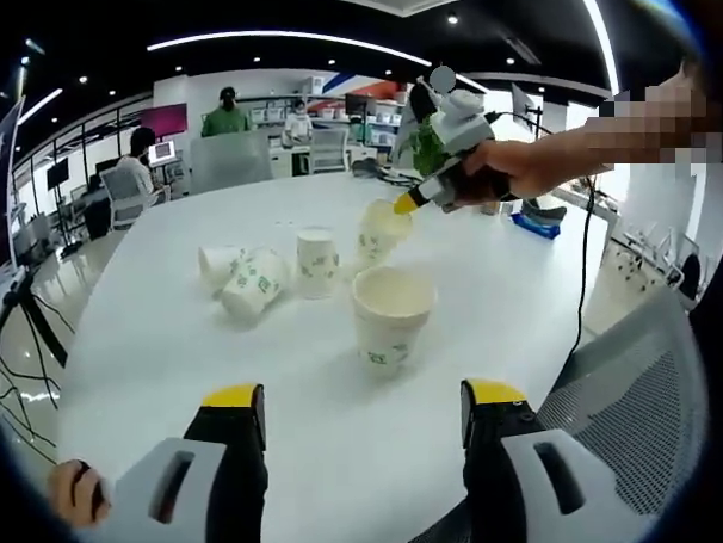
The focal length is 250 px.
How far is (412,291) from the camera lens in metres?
0.23

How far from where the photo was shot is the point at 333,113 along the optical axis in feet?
14.58

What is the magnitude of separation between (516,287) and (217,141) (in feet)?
4.65

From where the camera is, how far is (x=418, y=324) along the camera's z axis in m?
0.20

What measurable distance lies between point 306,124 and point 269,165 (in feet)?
8.72

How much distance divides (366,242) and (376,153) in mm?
3217

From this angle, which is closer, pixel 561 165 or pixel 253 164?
pixel 561 165

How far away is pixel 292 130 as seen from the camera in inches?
127.80

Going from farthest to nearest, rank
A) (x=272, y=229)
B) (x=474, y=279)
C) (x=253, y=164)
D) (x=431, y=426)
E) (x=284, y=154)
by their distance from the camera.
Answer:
(x=284, y=154), (x=253, y=164), (x=272, y=229), (x=474, y=279), (x=431, y=426)

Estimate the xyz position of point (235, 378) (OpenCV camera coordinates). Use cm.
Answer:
(-13.4, 11.5, 22.8)

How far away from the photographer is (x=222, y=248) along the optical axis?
338 millimetres

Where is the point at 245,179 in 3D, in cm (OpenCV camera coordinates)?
(-61.9, -48.6, 117.5)

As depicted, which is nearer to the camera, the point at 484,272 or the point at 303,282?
the point at 303,282

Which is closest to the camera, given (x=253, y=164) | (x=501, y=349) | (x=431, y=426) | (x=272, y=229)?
(x=431, y=426)

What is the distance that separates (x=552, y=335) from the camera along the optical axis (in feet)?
0.95

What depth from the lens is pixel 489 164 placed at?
9.83 inches

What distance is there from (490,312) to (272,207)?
64.7cm

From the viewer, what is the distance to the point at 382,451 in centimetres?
17.6

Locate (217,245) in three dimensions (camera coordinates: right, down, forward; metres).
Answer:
(-0.318, -0.057, 0.491)

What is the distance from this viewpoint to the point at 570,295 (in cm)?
37.7

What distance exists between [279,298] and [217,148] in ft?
3.84

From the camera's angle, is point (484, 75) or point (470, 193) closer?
point (470, 193)

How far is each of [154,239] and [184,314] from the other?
40.9 centimetres
